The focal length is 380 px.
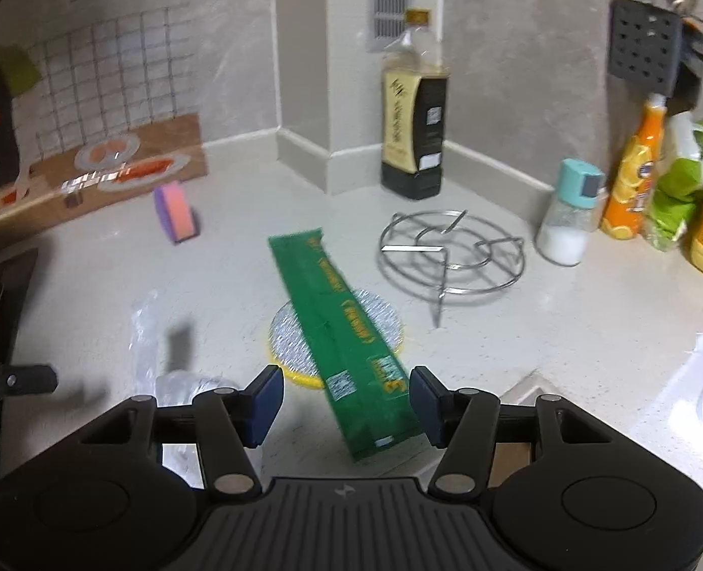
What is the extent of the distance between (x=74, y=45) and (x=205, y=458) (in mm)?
630

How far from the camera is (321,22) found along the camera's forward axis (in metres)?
0.408

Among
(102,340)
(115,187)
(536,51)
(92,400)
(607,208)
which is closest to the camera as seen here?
(92,400)

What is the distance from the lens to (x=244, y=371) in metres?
0.277

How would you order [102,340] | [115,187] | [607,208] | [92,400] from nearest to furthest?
[92,400] < [102,340] < [607,208] < [115,187]

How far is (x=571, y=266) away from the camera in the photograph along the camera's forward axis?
38.9 centimetres

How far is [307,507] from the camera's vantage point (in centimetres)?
5.0

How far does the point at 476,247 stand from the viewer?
0.414m

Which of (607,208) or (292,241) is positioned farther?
(607,208)

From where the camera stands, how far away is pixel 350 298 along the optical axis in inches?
11.65

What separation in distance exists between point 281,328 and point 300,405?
0.068 metres

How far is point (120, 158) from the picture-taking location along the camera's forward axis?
506 mm

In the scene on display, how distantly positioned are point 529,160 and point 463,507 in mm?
495

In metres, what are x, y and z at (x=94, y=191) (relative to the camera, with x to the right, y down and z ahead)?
(-0.419, -0.155, 0.498)

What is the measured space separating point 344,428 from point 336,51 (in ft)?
1.462

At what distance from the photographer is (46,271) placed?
0.383 meters

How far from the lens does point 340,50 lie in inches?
16.78

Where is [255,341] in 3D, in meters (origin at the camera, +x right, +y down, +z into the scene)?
(-0.079, 0.046, 0.303)

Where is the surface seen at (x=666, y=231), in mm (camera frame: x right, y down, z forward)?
(487, -84, 425)

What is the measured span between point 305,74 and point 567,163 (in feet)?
1.256

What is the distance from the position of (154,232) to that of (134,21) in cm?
34.3

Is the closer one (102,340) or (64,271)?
(102,340)

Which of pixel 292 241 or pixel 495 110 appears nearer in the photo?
pixel 292 241
